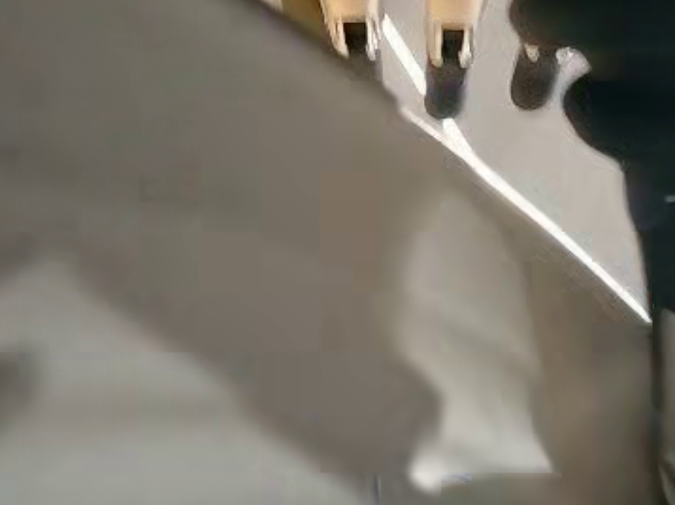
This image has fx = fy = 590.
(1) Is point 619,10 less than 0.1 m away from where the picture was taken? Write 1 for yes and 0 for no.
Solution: 1
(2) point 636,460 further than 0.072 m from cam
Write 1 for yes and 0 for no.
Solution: 1
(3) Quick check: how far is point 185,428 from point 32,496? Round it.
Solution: 0.03 m.
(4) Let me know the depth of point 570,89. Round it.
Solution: 0.07 m.
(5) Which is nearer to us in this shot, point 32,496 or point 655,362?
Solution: Point 655,362.
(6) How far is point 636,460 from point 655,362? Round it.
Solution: 0.04 m.
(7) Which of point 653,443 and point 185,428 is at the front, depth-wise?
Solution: Point 653,443.
